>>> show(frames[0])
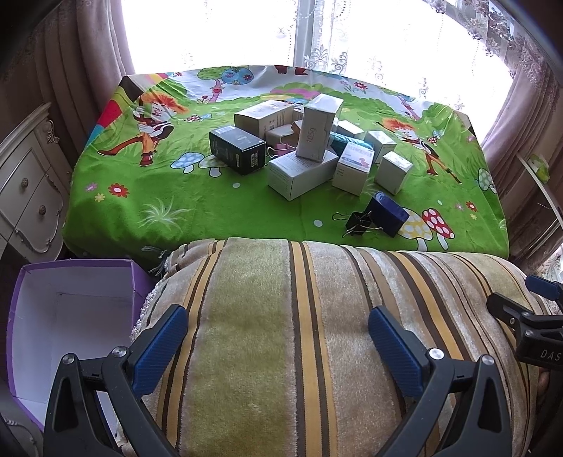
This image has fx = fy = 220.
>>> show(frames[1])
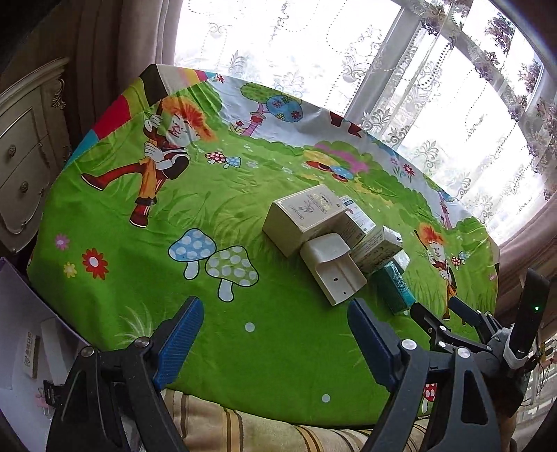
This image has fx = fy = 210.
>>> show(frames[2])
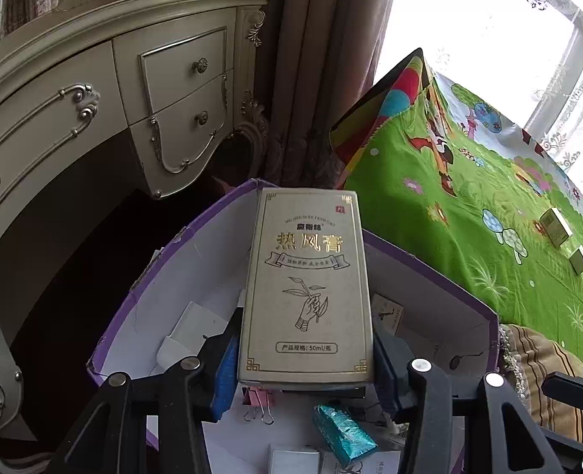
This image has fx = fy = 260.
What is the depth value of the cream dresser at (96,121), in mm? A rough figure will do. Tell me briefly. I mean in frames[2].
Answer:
266 mm or so.
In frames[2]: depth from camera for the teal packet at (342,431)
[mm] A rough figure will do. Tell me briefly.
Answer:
Depth: 185 mm.
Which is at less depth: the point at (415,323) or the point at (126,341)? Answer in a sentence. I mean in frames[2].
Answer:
The point at (126,341) is closer to the camera.
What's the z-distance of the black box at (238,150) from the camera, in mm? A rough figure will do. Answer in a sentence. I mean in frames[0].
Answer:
That's 246 mm.
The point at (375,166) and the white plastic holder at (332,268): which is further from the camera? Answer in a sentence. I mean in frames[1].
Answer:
I think the point at (375,166).
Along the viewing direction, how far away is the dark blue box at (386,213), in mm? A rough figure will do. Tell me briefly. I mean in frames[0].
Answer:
Roughly 223 mm from the viewpoint.
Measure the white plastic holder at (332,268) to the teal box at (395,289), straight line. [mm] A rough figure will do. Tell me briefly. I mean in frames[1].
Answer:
Close to 93 mm.
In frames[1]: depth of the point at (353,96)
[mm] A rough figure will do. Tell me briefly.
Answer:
Roughly 500 mm.
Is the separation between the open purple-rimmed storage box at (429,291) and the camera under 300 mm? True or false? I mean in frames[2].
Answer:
true
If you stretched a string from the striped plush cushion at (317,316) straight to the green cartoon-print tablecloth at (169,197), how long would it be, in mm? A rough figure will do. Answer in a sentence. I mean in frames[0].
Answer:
I'd say 234 mm.
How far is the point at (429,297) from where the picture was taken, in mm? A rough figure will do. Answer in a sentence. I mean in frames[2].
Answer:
Its depth is about 241 mm.
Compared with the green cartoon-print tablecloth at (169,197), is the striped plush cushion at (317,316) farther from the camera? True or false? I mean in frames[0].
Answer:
false
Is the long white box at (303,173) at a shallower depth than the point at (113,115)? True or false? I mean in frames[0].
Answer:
true
